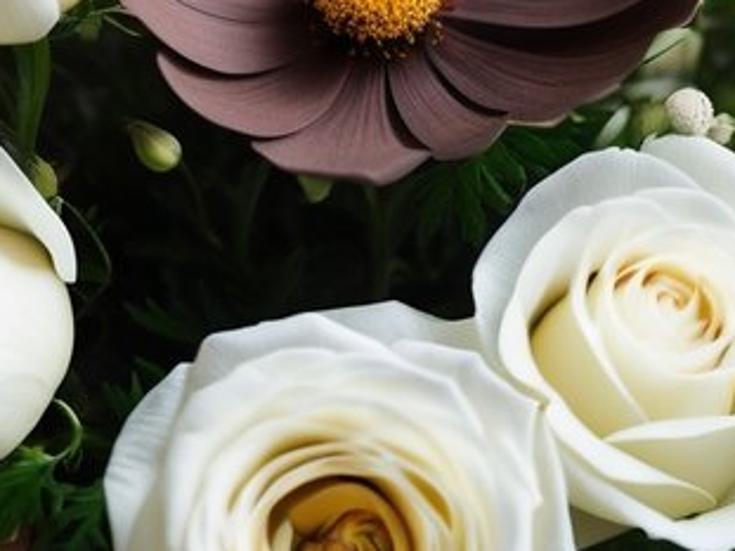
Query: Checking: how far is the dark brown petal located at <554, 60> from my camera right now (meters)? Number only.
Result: 0.591
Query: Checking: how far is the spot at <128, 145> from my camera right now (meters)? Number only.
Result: 0.657
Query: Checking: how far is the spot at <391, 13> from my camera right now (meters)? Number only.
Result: 0.594
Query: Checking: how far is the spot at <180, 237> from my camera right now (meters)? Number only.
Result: 0.660
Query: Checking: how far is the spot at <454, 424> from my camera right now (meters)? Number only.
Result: 0.536
